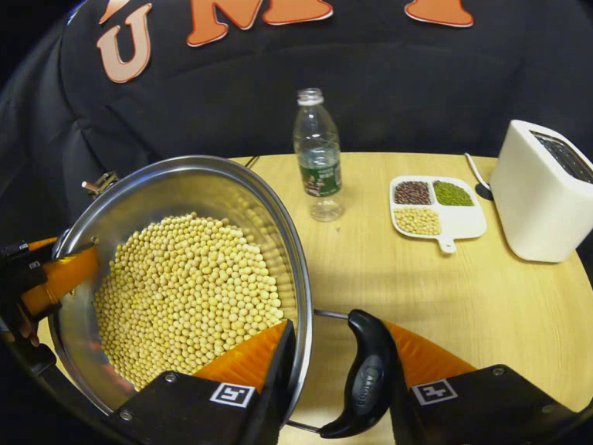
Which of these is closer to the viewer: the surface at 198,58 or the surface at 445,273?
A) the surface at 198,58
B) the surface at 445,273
B) the surface at 445,273
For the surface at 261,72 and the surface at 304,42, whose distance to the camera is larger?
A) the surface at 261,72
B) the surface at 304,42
A) the surface at 261,72
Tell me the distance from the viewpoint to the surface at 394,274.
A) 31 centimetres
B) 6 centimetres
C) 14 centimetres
A) 31 centimetres
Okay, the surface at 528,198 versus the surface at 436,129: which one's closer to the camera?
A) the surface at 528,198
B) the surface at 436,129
A) the surface at 528,198
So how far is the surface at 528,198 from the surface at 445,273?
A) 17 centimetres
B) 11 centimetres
A) 17 centimetres
